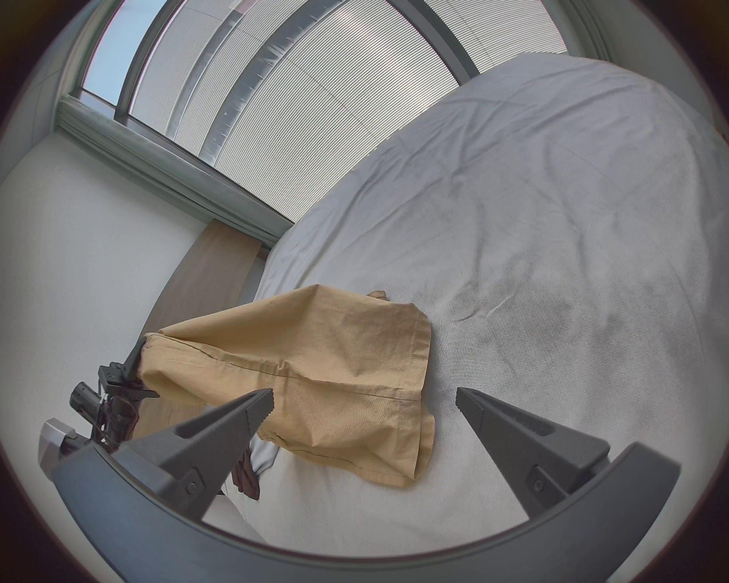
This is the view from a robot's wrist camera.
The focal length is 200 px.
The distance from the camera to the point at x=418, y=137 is 56 cm.
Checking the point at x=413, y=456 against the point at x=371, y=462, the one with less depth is the point at x=413, y=456.
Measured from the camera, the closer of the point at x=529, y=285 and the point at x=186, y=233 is the point at x=529, y=285.
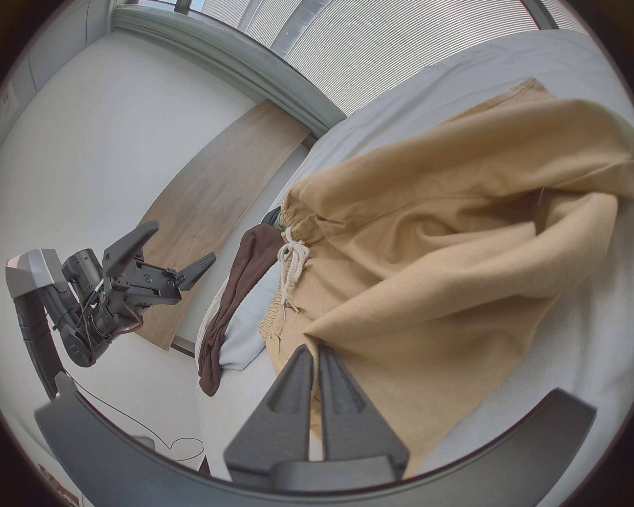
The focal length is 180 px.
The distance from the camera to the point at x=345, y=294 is 17 cm.
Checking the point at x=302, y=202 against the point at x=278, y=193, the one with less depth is the point at x=302, y=202.
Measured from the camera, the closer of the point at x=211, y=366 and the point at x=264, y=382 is the point at x=264, y=382.
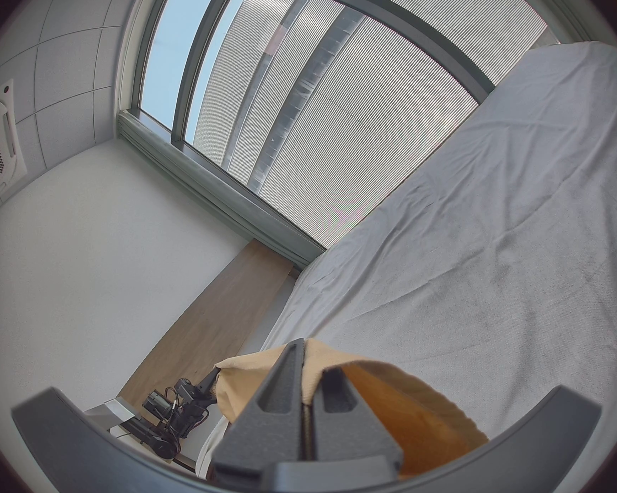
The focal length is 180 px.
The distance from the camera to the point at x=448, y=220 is 37 cm.
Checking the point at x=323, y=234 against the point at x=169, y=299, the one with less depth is the point at x=169, y=299.
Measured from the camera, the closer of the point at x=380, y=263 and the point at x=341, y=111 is the point at x=380, y=263.
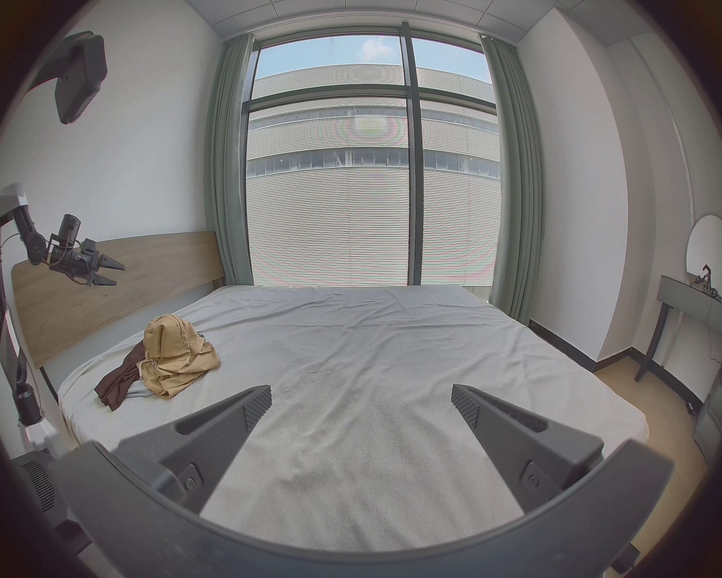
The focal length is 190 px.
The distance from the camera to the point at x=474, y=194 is 135 cm.
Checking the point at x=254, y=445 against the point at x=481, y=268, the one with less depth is the point at x=254, y=445.
